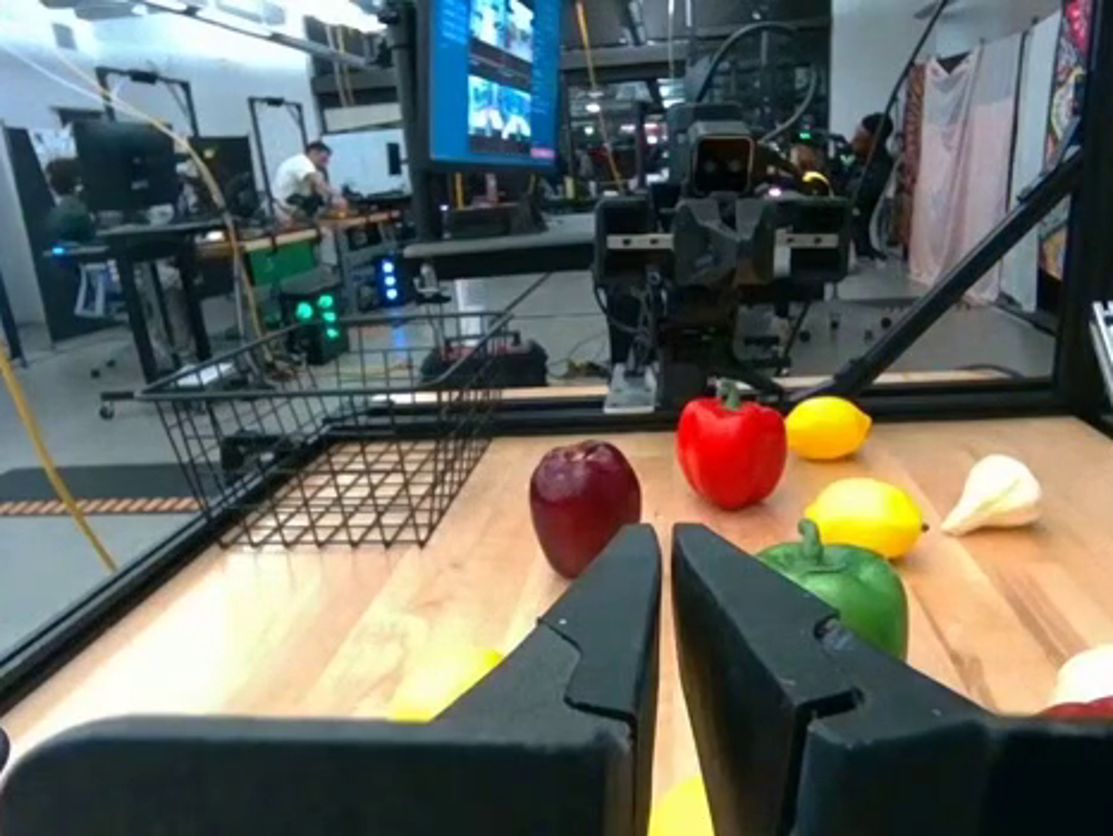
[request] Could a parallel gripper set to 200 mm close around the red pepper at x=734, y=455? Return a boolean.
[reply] true
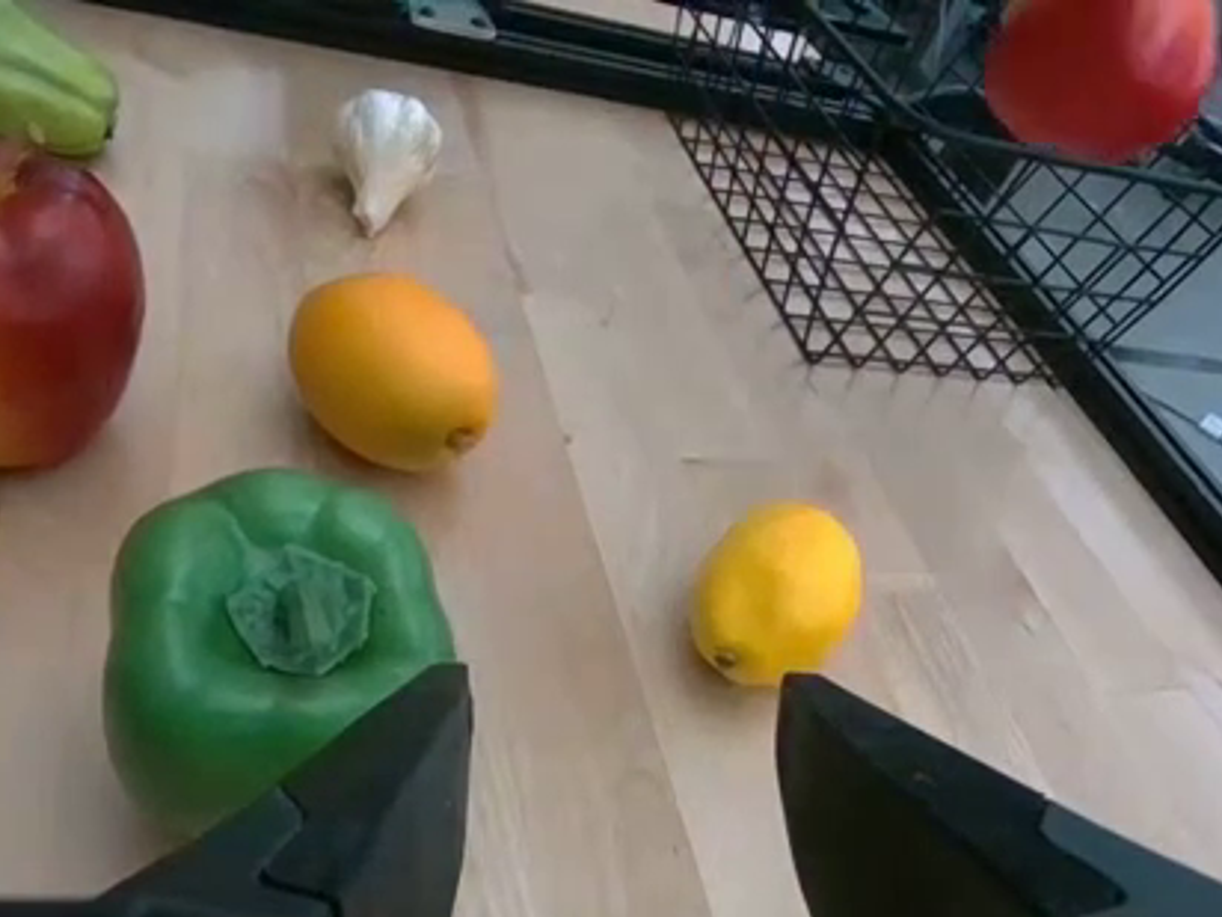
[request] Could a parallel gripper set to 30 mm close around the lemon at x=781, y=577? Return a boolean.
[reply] false
